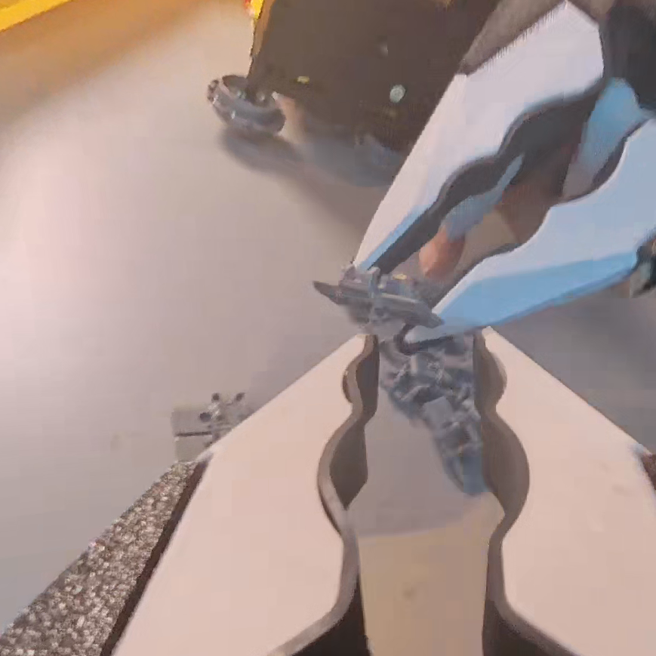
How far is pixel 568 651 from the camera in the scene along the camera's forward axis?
6.0cm

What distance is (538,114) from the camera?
16.3 cm

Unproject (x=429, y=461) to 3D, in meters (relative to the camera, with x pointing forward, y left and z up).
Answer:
(0.238, -0.043, -0.055)

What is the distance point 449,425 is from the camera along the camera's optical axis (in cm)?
24.3

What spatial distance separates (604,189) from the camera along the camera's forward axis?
154 millimetres

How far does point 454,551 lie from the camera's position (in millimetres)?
212

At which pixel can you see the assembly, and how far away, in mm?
(376, 296), 144 mm

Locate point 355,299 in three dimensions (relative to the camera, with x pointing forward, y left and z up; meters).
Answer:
(0.153, -0.009, 0.006)

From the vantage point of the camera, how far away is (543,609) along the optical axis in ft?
0.213

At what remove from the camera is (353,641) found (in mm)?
67

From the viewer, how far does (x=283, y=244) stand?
11.90 inches

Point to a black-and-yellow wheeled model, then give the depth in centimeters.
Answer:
(380, 15), 31.0 centimeters
